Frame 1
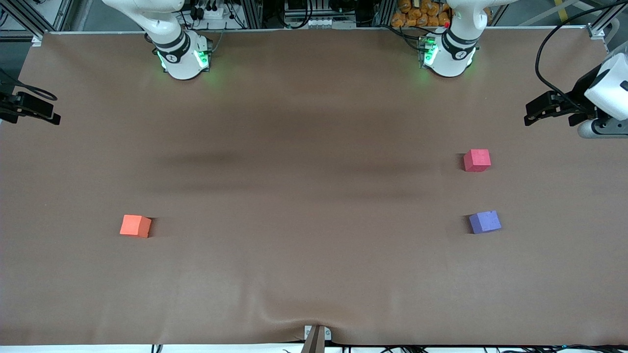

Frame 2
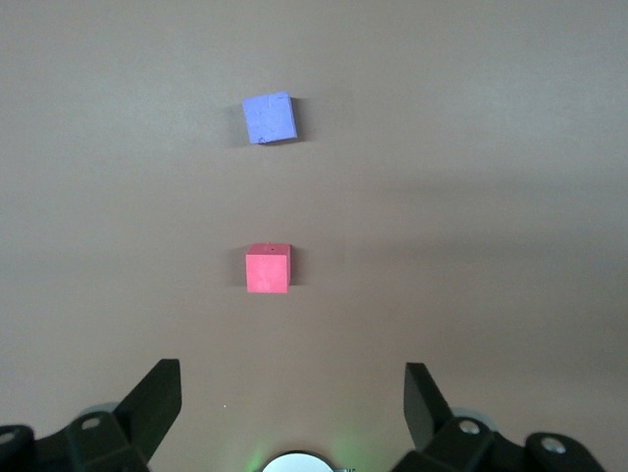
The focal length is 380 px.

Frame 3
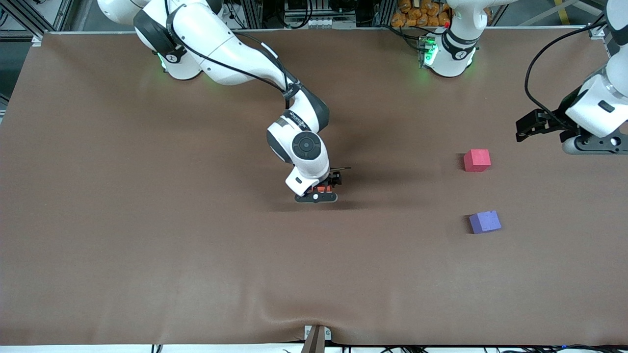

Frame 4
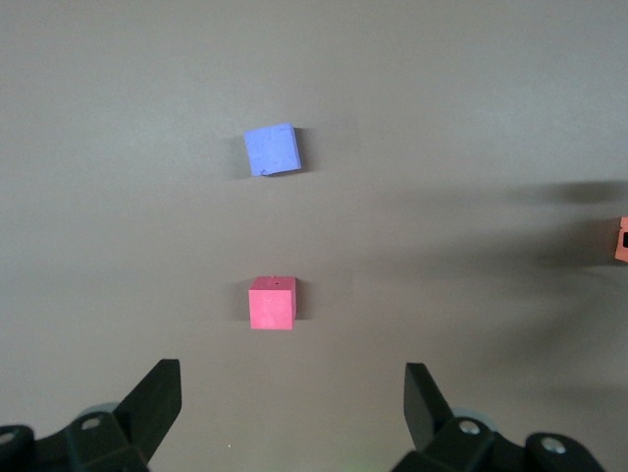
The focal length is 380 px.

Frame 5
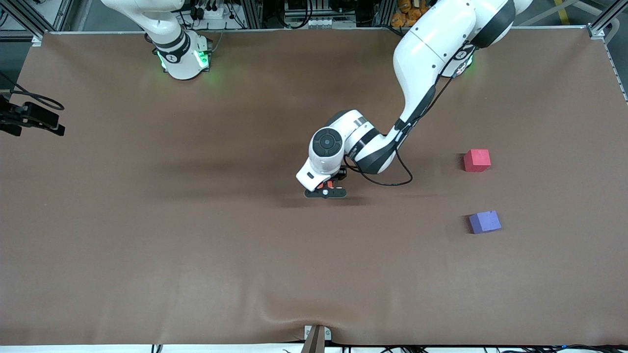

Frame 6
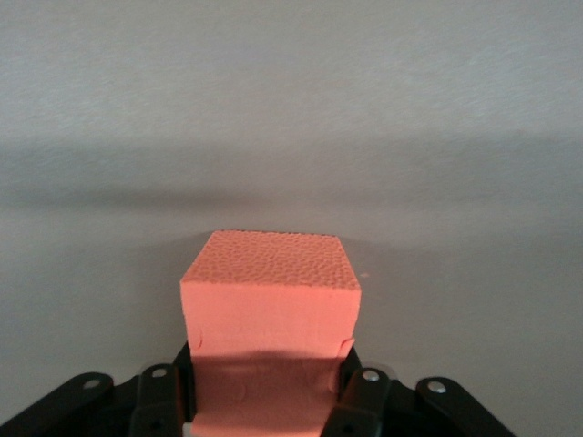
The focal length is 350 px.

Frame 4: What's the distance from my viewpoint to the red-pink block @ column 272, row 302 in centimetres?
I'd estimate 53.4cm.
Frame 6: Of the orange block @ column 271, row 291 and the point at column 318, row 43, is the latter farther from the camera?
yes
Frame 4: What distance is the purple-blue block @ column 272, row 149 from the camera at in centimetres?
Looks like 49.1cm.
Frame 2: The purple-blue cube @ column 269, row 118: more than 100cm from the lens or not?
no
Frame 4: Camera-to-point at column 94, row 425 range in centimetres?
The point at column 94, row 425 sits about 10.2cm away.
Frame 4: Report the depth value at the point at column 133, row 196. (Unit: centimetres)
It's 56.8cm away.
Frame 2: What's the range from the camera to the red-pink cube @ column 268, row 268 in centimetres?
It's roughly 55.8cm from the lens.
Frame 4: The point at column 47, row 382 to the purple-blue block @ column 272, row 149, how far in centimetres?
About 55.6cm apart.
